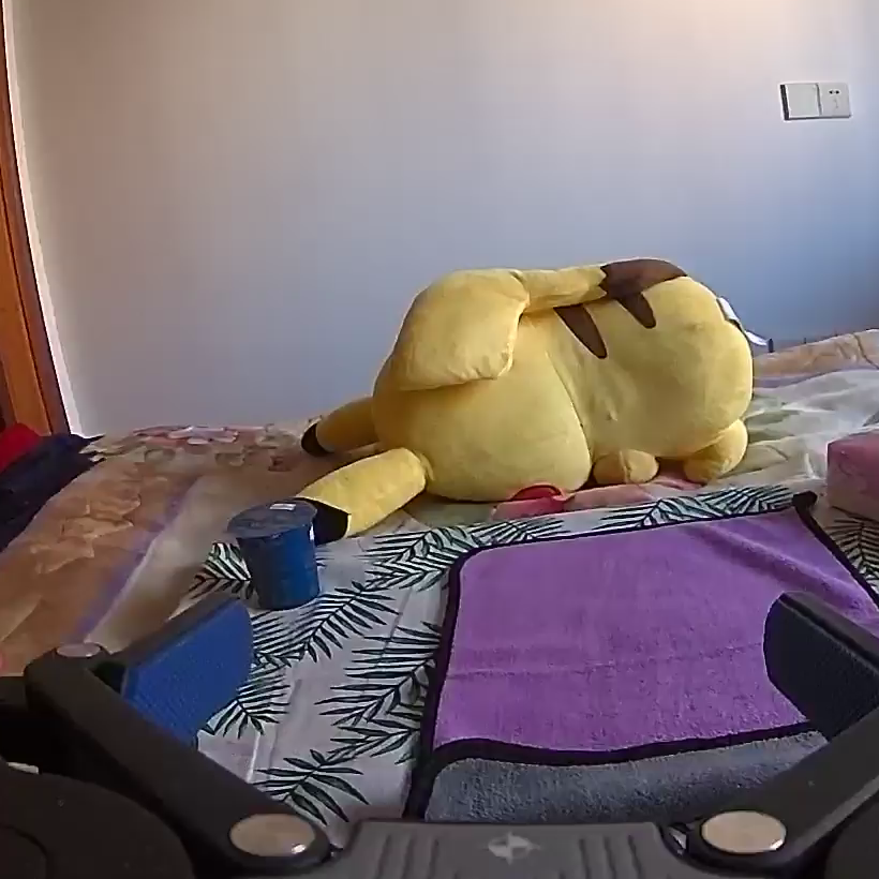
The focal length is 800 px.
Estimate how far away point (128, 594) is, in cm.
60.1
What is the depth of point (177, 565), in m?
0.655
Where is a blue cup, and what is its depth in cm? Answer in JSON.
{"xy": [277, 553], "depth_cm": 54.2}
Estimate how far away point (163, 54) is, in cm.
156.8
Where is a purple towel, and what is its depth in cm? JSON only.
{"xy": [620, 628], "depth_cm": 47.8}
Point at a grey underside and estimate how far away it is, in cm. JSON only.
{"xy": [614, 784], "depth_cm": 33.0}
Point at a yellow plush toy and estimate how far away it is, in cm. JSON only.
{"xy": [561, 392], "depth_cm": 74.7}
